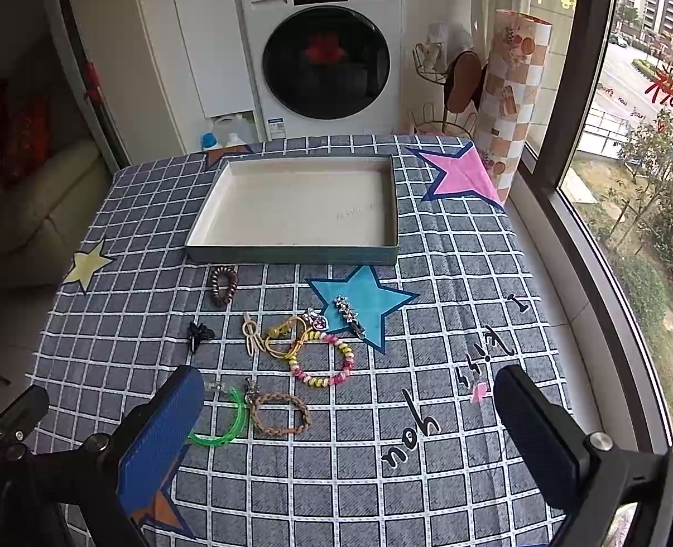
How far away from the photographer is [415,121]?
136.7 cm

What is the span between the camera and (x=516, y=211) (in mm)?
1246

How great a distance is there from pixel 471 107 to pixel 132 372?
4.177 ft

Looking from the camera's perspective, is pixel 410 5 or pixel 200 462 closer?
pixel 200 462

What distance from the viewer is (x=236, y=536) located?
25.0 centimetres

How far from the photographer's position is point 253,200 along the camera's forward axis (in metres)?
0.537

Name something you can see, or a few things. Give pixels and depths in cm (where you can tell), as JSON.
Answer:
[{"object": "green bangle", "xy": [222, 423]}, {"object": "pink-yellow bead bracelet", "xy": [323, 359]}, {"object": "empty white tray", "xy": [295, 253], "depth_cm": 43.1}, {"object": "brown braided bracelet", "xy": [279, 414]}, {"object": "patterned roll", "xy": [515, 96], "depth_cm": 78.2}, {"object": "silver star clip", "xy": [350, 316], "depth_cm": 38.8}]

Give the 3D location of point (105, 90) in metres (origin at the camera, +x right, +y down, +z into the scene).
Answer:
(-0.812, -0.633, 0.866)

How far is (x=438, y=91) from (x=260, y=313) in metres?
1.282

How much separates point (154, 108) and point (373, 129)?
0.896m

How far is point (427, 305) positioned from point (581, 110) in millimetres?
954

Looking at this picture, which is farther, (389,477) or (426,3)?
(426,3)

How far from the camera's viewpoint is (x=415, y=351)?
36.3 cm

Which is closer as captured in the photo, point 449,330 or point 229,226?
point 449,330

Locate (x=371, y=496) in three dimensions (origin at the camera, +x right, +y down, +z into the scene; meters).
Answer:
(0.032, 0.209, 0.272)

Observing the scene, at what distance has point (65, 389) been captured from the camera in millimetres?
346

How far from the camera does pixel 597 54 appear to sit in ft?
2.047

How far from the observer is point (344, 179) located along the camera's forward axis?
0.551 metres
